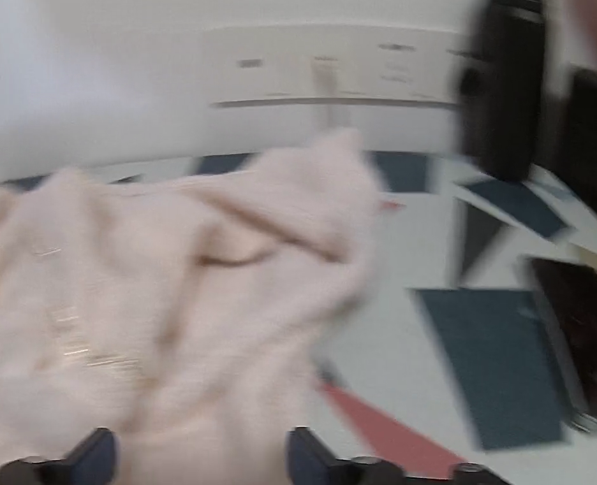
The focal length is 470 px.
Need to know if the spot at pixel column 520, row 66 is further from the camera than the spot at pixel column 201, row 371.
Yes.
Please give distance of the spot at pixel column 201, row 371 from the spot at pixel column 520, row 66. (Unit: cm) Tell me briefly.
Around 45.1 cm, point to point.
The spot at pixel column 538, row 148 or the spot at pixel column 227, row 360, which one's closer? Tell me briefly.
Going with the spot at pixel column 227, row 360.
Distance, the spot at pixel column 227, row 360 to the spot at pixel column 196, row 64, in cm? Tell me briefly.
approx 39.3 cm
